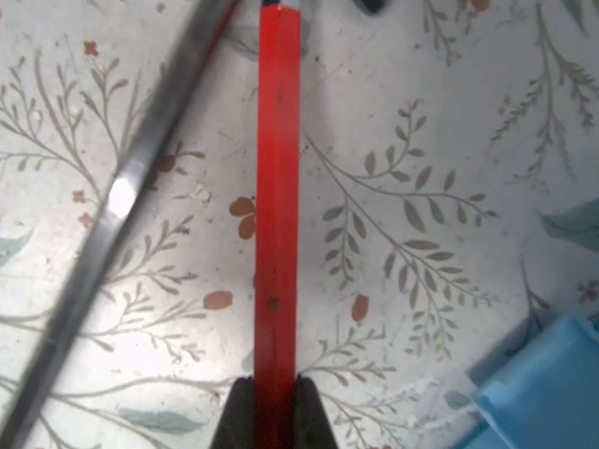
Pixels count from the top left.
1. distance camera the spot at x=284, y=167
(Unit: centimeters)
8.7 centimetres.
2. Taking depth into account, what's the distance between the spot at x=284, y=167 and the spot at x=19, y=130? (Unit: centimeters)
7.5 centimetres.
3. Which one is closer to the lens, the spot at x=527, y=278 or the spot at x=19, y=130, in this image?
The spot at x=19, y=130.
